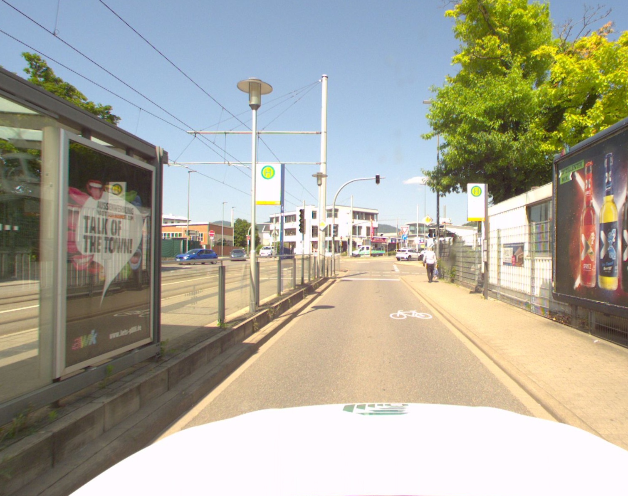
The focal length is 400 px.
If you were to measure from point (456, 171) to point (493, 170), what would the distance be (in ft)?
9.31

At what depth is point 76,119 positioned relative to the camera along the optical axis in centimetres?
349

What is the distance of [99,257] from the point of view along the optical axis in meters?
3.79

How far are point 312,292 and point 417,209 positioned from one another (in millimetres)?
60014

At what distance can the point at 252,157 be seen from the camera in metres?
8.11

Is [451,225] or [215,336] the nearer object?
[215,336]

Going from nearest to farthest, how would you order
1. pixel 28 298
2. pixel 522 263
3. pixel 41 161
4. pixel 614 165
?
pixel 41 161
pixel 614 165
pixel 522 263
pixel 28 298

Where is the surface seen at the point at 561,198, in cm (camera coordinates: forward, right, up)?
(710, 474, 92)

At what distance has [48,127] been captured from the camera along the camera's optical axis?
327cm

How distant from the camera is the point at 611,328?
6467 millimetres

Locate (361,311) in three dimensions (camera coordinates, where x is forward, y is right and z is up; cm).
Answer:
(1010, 127, -158)

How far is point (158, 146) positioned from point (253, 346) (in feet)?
10.7

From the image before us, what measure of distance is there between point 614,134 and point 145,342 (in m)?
6.85

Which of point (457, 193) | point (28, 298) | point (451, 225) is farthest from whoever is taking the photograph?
point (451, 225)

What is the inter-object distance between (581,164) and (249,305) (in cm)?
682

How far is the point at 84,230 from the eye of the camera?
140 inches

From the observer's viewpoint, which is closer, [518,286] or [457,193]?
[518,286]

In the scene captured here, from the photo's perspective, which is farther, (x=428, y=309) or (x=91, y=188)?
(x=428, y=309)

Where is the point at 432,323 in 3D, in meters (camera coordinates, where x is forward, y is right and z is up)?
(8.21, 2.55, -1.57)

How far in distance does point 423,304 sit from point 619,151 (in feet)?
22.2

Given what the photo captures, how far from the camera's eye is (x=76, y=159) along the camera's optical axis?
3493mm

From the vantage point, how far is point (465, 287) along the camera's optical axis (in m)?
14.6

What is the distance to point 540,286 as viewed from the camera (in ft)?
30.6
